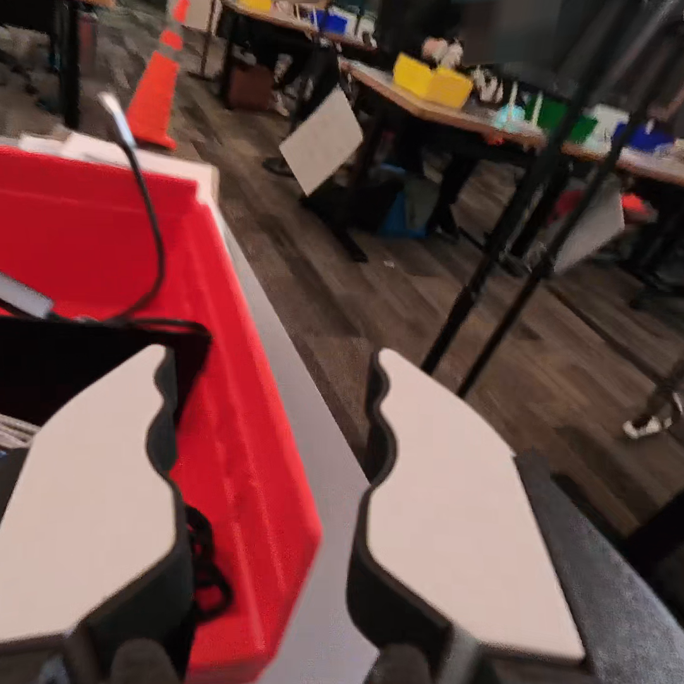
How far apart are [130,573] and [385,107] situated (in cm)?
246.8

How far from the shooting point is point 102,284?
1.155 ft

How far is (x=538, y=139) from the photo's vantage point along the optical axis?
2290mm

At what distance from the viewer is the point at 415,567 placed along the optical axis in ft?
0.236

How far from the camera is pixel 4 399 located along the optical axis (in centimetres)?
23.5

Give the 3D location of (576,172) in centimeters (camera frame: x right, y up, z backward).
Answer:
(104.9, 76.6, -260.0)

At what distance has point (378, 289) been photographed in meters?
2.295

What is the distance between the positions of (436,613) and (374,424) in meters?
0.043

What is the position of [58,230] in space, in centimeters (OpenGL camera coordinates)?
(-19.2, 7.5, -32.6)

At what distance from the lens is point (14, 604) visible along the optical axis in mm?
58

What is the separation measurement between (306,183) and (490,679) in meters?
2.747

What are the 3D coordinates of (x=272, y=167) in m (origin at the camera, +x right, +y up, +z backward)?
(-0.446, 1.049, -3.153)

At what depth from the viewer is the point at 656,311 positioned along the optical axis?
10.591 feet

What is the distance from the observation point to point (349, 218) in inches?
102.40

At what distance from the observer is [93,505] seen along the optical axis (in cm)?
7.4
